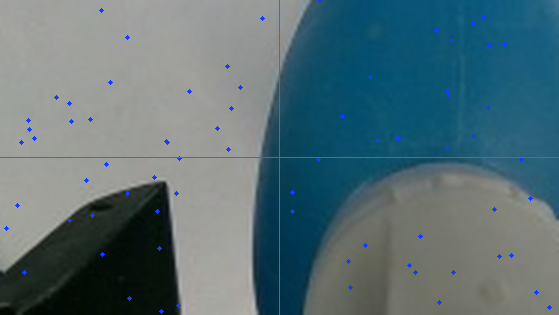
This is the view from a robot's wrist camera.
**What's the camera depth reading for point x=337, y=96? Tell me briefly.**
About 9.0 cm from the camera.

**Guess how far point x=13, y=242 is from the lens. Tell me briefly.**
About 27.8 cm from the camera.

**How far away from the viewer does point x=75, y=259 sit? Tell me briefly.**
The depth is 8.0 cm.

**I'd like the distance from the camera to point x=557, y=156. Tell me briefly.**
Around 8.0 cm.

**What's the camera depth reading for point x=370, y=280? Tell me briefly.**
Depth: 6.1 cm.

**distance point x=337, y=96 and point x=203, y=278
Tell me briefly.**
Somewhere around 19.3 cm.

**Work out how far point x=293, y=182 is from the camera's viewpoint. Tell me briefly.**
It's 9.3 cm away.

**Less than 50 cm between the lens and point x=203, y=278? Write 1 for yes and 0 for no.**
1

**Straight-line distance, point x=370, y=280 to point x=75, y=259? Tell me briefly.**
Roughly 3.7 cm in a straight line.

